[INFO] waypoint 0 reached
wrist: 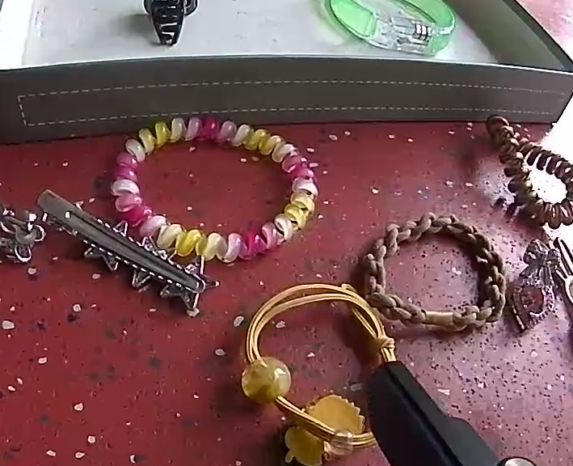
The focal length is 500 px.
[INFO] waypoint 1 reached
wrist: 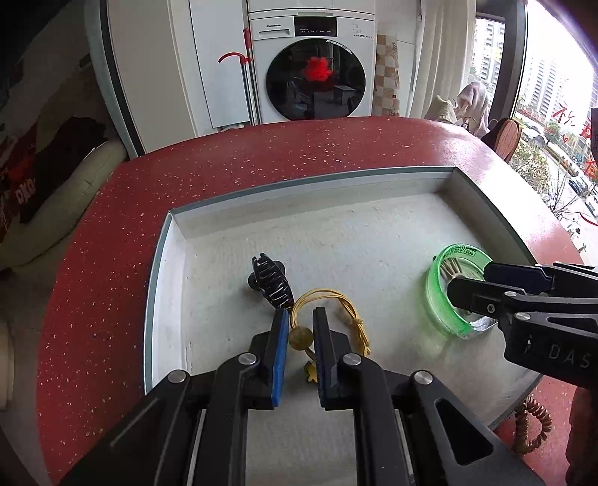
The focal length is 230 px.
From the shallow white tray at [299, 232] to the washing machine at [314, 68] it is 1064 mm.
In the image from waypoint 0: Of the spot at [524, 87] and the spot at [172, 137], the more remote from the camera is the spot at [524, 87].
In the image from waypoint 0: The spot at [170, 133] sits 182 mm from the camera.
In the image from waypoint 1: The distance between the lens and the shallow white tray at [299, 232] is 187 mm.
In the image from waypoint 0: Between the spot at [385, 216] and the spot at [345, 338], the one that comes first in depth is the spot at [345, 338].
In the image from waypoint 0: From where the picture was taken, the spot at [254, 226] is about 172 mm away.
